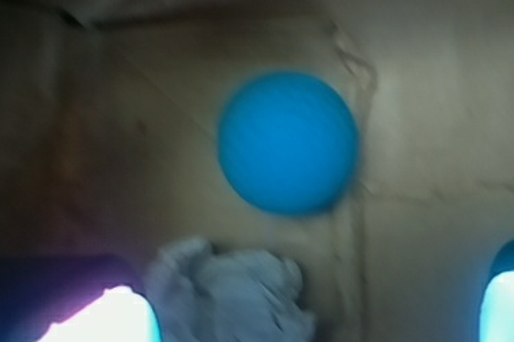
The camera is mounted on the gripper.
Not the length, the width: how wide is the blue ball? about 1.6 inches
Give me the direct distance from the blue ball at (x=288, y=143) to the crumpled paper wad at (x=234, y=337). about 2.1 inches
